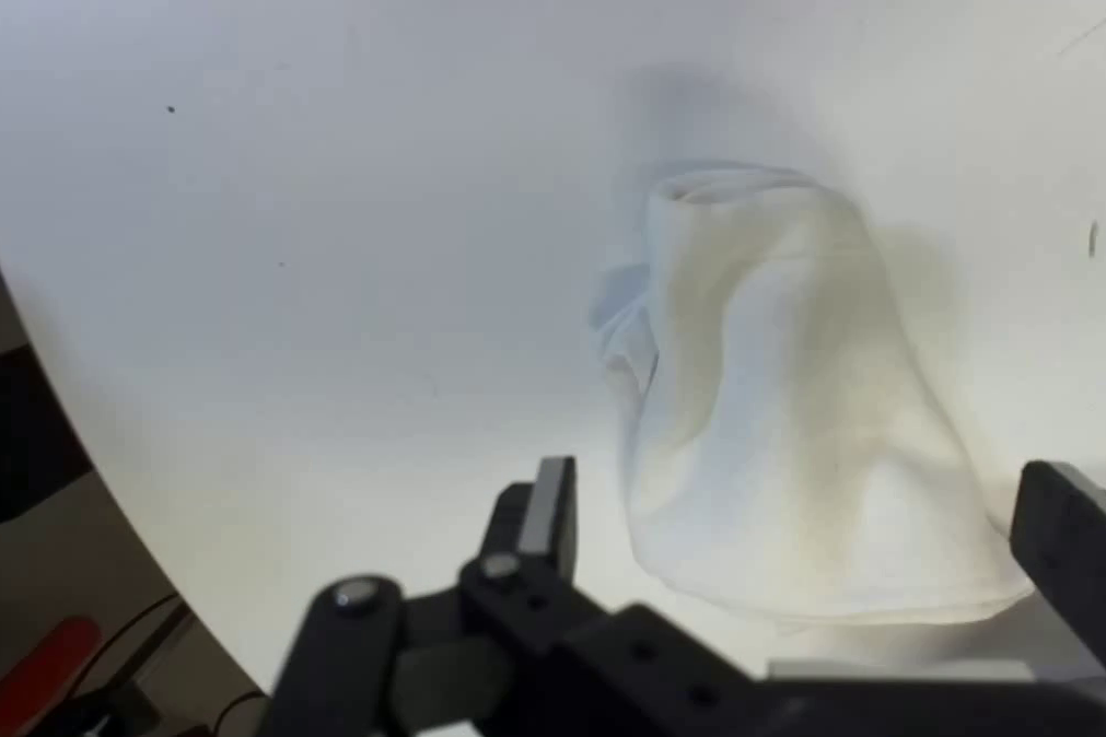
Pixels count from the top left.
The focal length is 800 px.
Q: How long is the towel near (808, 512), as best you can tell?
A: My estimate is 17.1 centimeters.
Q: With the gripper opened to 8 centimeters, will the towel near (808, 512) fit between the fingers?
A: No
